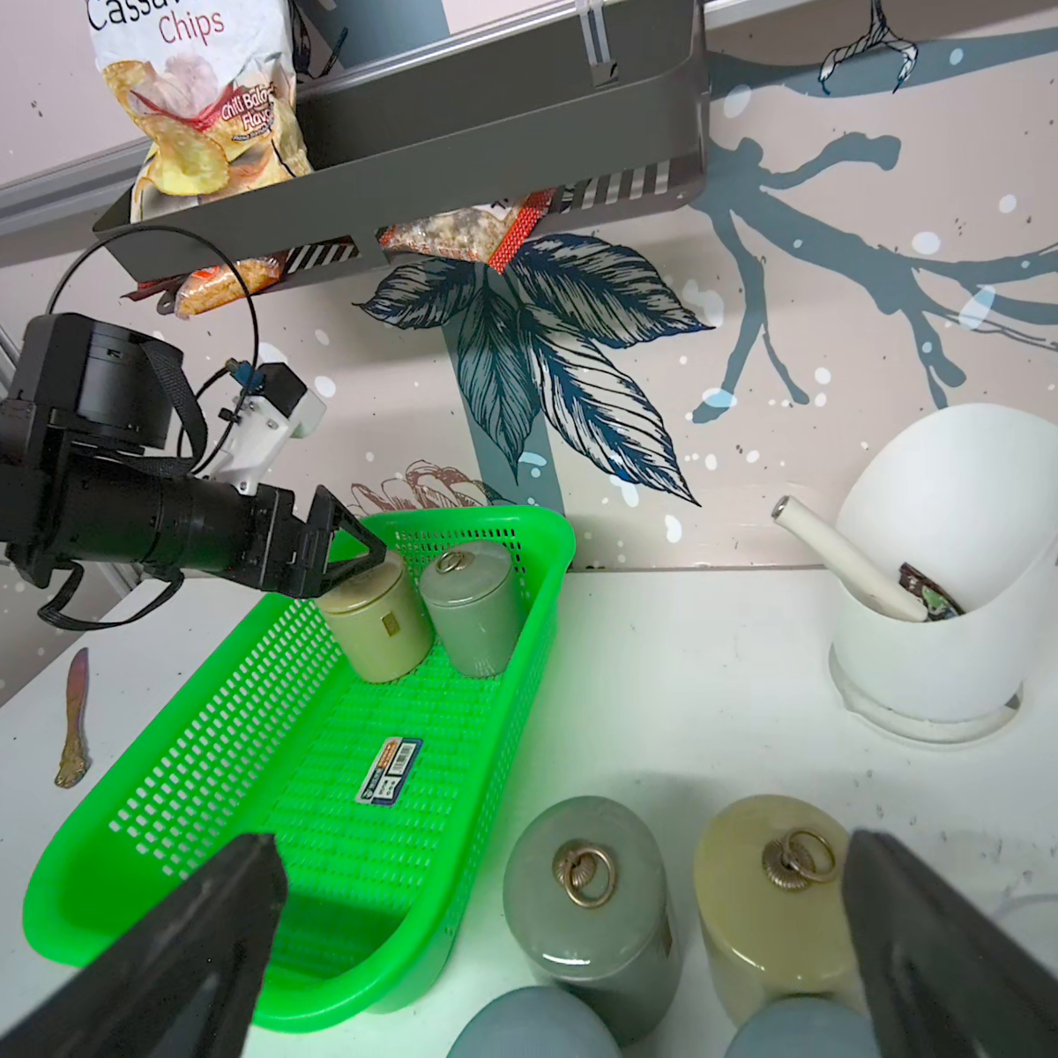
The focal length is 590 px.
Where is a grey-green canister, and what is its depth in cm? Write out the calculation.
Location: (468, 585)
Edges: (434, 626), (518, 594)
Span in pixels = √((518 − 434)² + (626 − 594)²) = 90 px
True span ≈ 7.3 cm
Distance from the camera = focal length × true span / span in pixels = 590 × 7.3 / 90 = 47.9 cm
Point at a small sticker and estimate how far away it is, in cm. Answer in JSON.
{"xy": [380, 791], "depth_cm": 44.7}
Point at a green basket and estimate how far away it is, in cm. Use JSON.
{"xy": [257, 755], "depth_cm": 47.7}
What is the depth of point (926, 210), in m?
0.435
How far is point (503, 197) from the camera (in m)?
0.324
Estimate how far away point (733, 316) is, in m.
0.505
